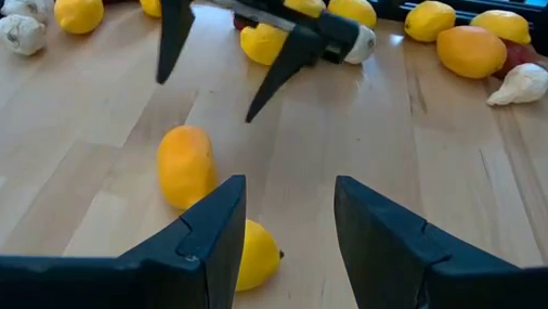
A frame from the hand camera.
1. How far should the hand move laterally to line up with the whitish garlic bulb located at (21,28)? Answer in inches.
Left by 10.5 inches
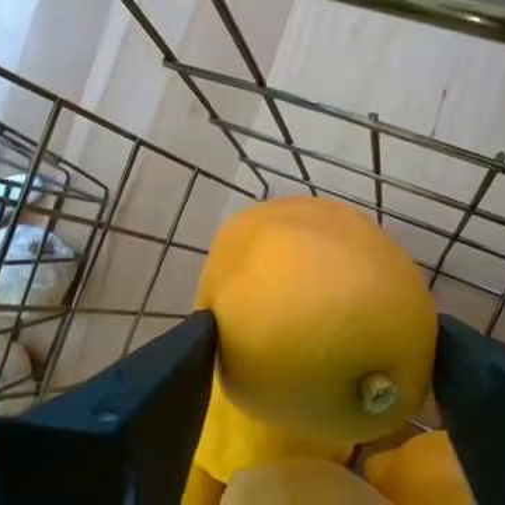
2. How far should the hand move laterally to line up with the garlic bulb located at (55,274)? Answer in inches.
Left by 4.7 inches
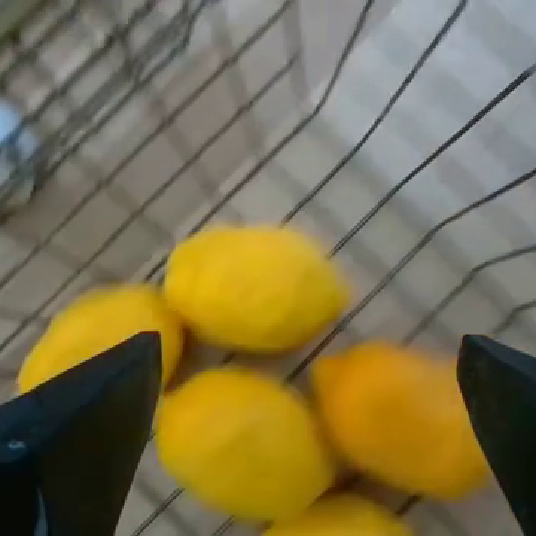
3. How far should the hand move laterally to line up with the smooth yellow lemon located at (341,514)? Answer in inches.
Right by 0.9 inches
